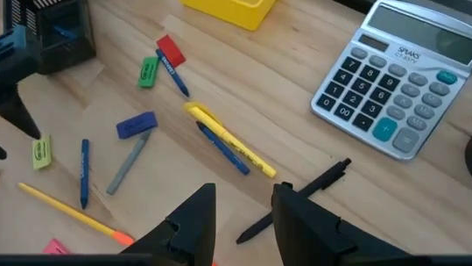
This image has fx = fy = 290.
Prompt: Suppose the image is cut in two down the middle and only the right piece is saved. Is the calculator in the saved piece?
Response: yes

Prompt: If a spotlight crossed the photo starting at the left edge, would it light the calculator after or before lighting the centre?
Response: after

